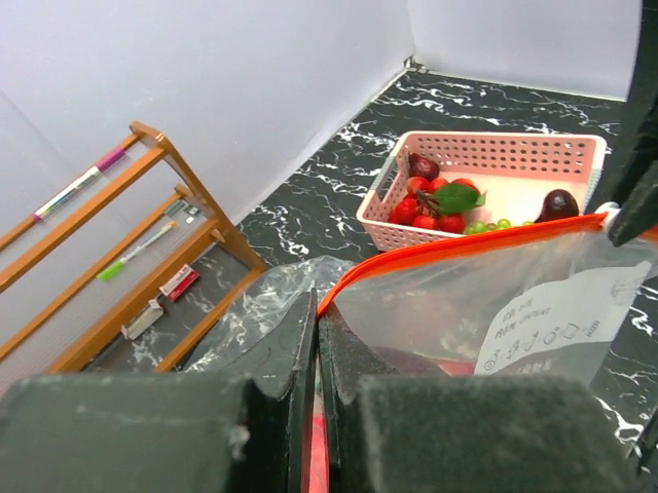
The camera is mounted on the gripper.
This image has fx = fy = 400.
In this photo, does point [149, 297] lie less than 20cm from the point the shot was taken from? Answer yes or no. no
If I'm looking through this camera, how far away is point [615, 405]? approximately 41.7cm
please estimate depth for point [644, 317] approximately 45.7cm
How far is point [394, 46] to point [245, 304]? approximately 71.1cm
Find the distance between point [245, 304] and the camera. approximately 68.4cm
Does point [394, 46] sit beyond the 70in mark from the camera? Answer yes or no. no
